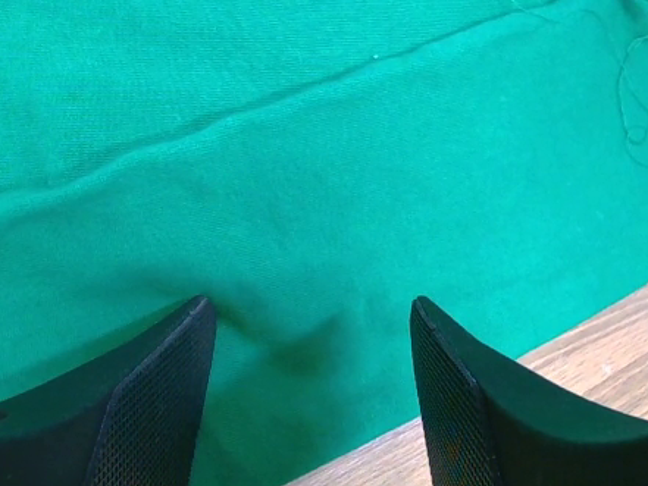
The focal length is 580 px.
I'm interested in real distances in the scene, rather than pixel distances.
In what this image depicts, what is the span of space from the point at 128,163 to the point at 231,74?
0.121 feet

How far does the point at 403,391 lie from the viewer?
17.8 cm

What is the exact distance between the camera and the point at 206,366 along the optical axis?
14.0 cm

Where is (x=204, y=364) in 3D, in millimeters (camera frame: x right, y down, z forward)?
(-29, 30, 140)

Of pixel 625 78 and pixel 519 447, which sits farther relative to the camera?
pixel 625 78

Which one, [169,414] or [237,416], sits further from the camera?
[237,416]

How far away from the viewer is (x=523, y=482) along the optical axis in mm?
61

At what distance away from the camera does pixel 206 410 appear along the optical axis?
152 millimetres

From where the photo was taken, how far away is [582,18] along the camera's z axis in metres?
0.211

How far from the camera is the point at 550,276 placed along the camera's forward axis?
20.3cm

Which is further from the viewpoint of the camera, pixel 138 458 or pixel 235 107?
pixel 235 107

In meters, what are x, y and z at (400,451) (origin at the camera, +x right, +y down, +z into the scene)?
(0.024, 0.065, 0.178)

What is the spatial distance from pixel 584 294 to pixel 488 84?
85 mm

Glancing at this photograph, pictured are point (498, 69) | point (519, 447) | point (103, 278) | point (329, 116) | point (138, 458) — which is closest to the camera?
point (519, 447)

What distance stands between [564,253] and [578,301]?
0.062ft

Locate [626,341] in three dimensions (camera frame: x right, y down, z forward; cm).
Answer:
(11.8, 3.8, 22.1)

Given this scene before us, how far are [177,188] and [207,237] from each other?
1.5 centimetres

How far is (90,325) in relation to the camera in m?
0.141

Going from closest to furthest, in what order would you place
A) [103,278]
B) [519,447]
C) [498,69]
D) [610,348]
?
[519,447] → [103,278] → [498,69] → [610,348]

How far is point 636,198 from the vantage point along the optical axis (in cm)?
22.2

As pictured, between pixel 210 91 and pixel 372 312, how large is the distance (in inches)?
3.08

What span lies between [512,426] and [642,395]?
19.3 centimetres

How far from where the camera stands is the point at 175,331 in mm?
119
